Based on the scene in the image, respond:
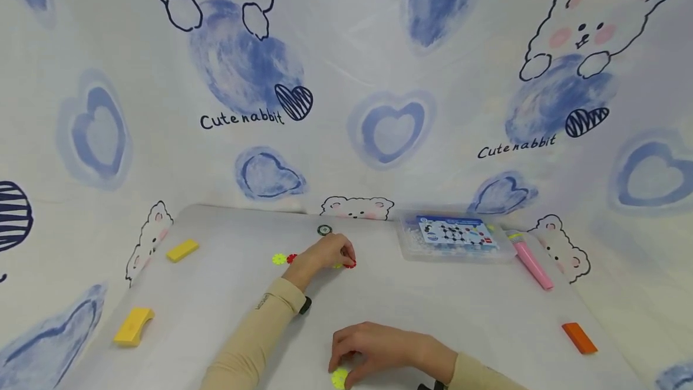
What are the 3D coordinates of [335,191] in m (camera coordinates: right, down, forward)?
(-0.028, -0.010, 0.677)

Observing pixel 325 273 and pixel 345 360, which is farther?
pixel 325 273

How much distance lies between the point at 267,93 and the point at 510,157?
577mm

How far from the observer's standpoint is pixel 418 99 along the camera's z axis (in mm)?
513

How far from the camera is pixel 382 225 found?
78.9cm

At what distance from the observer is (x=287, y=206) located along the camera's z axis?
29.45 inches

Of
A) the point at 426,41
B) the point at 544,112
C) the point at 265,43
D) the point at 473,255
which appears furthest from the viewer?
the point at 473,255

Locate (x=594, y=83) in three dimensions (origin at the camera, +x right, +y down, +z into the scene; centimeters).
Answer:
(49.3, -24.5, 55.4)

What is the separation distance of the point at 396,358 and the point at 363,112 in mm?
440

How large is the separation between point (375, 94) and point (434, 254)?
17.89 inches

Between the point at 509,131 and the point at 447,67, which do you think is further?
the point at 509,131

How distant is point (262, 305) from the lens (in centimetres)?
43.1

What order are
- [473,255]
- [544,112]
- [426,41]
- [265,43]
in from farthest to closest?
1. [473,255]
2. [544,112]
3. [426,41]
4. [265,43]

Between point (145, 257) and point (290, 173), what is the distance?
36.6 centimetres

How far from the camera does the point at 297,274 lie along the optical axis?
19.34 inches

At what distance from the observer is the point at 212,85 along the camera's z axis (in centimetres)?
48.8

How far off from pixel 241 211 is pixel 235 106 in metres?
0.341

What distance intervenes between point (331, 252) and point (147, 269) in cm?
39.0

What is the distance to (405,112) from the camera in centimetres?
51.8

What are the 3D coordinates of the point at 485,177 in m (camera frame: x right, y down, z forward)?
(0.349, -0.048, 0.693)

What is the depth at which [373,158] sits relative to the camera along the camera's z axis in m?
0.573

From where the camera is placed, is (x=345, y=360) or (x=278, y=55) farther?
(x=345, y=360)

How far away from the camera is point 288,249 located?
0.668 m
